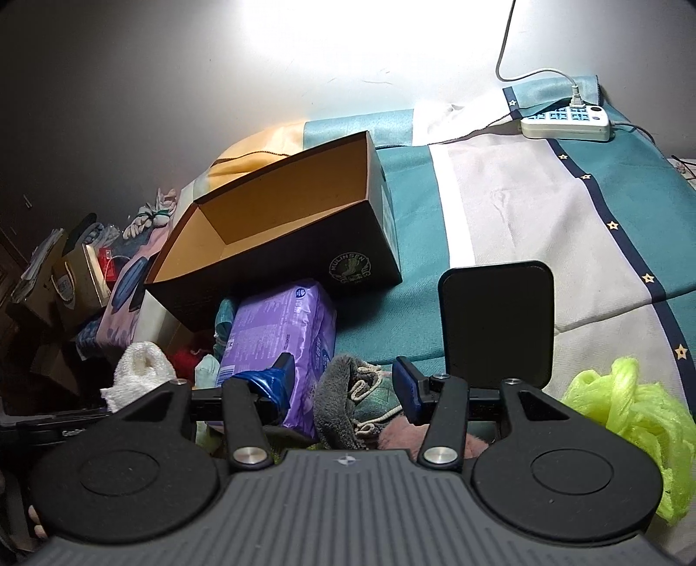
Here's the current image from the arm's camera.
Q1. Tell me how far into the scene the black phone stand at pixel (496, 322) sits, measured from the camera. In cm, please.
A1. about 17.6 cm

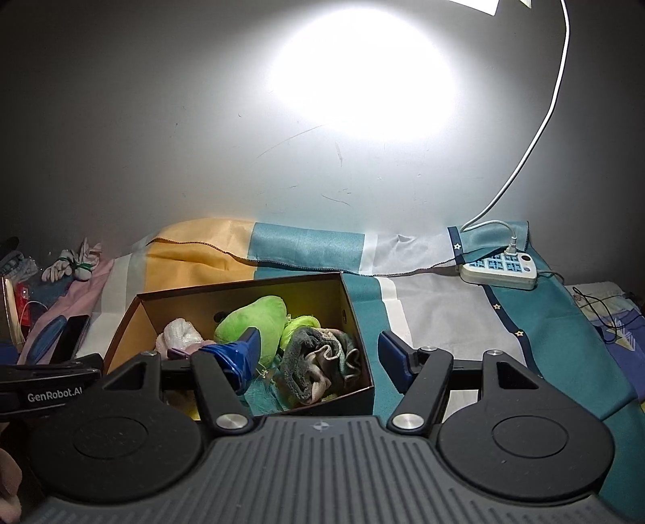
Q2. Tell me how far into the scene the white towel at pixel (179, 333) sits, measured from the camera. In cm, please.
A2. about 39.8 cm

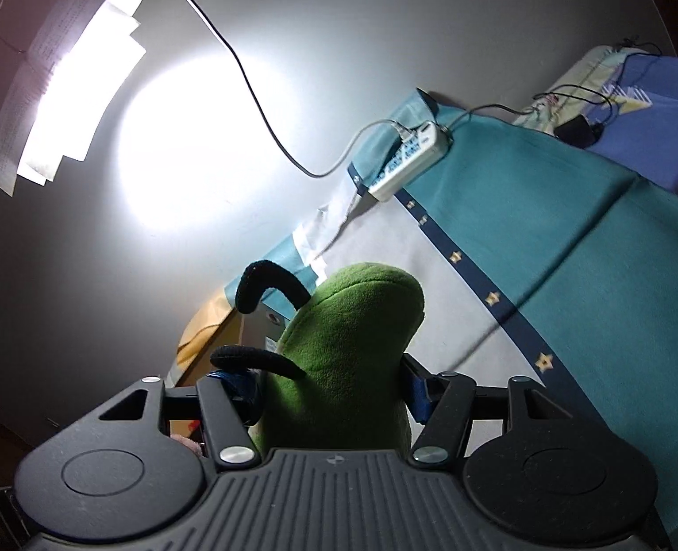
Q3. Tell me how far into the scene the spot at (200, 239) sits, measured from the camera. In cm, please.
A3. about 73.8 cm

